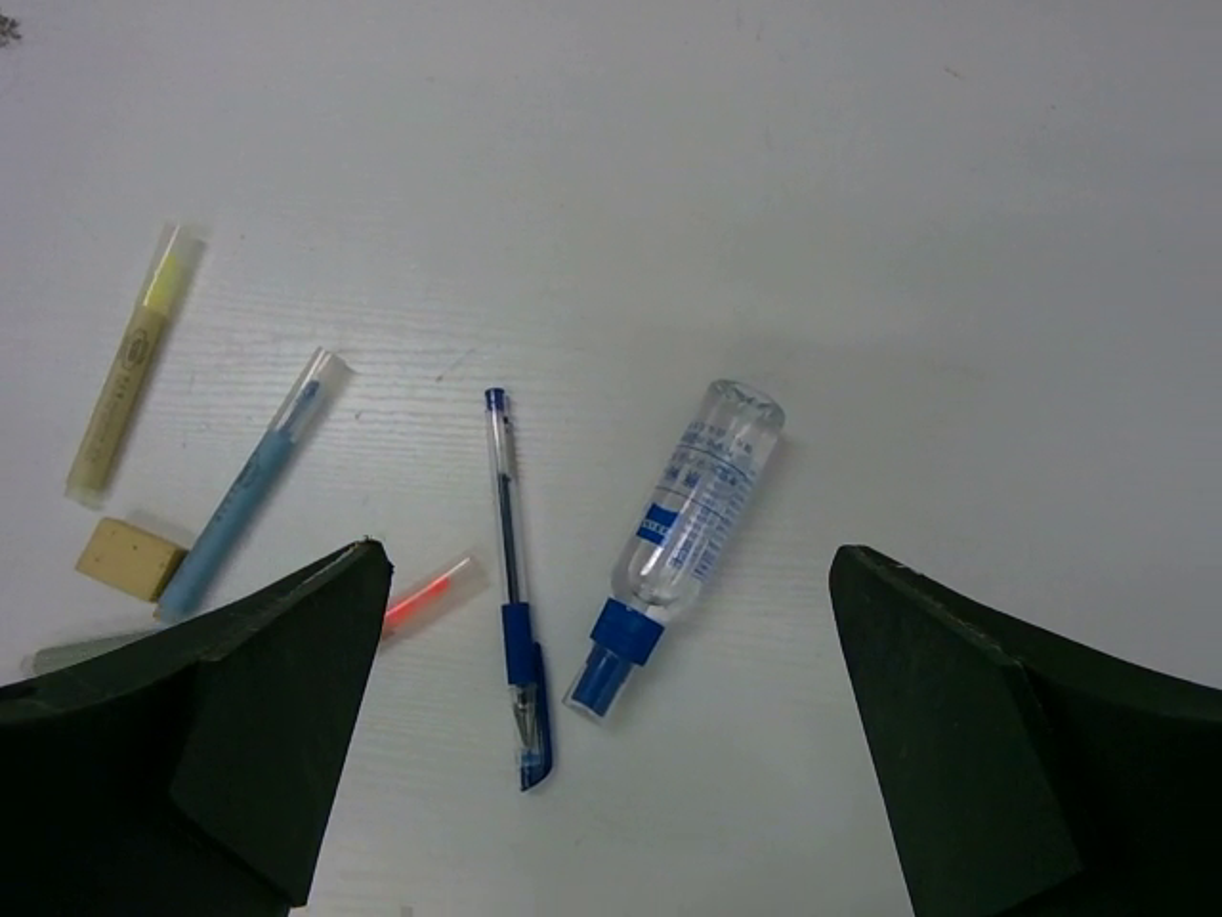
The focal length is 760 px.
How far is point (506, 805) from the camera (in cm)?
26.7
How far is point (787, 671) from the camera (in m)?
0.276
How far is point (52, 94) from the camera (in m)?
0.334
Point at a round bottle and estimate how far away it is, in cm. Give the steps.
Location: (692, 512)
Edges: (592, 714), (753, 391)
Size in pixels = sqrt((753 - 592)**2 + (714 - 391)**2) = 361 px
Actual size ~ 12.8 cm
Depth = focal length * actual size / size in pixels = 760 * 12.8 / 361 = 26.9 cm
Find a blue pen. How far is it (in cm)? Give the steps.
Location: (510, 583)
Edges: (490, 388), (539, 782)
Size in pixels = sqrt((539 - 490)**2 + (782 - 388)**2) = 397 px
Actual size ~ 14.7 cm
Depth = focal length * actual size / size in pixels = 760 * 14.7 / 397 = 28.1 cm
